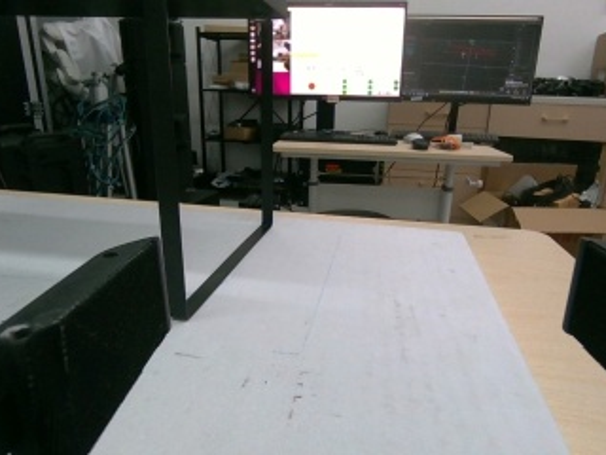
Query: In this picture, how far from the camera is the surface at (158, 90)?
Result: 21.5 centimeters.
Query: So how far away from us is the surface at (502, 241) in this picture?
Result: 46.4 centimeters.
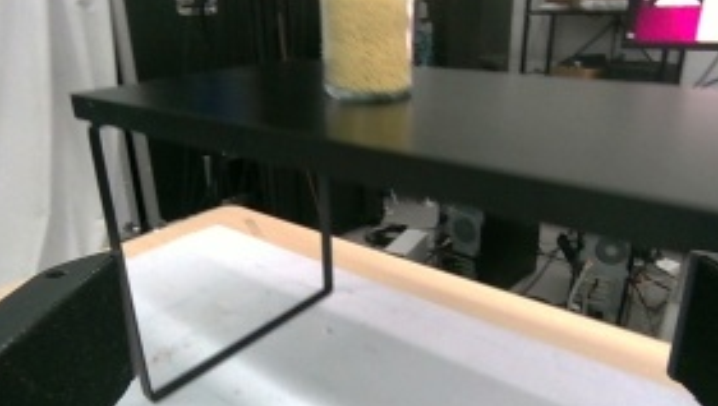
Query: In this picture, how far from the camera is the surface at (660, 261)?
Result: 196.5 centimeters.
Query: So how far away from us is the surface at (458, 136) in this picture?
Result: 21.1 centimeters.
